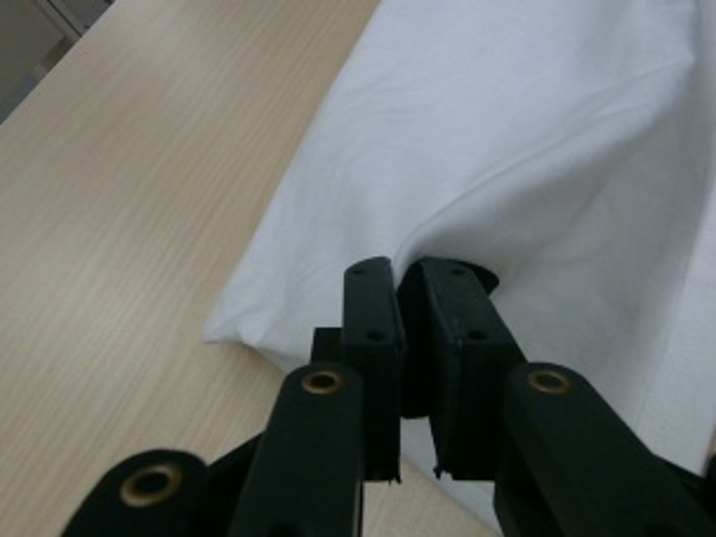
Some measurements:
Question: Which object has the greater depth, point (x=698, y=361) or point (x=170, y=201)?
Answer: point (x=170, y=201)

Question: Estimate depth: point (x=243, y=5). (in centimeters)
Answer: around 39.1 centimeters

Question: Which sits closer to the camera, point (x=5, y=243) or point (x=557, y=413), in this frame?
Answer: point (x=557, y=413)

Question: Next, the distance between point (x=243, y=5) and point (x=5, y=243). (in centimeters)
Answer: around 24.4 centimeters

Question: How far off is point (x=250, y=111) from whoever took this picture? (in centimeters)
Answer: around 31.3 centimeters

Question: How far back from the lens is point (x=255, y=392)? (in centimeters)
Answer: around 21.1 centimeters

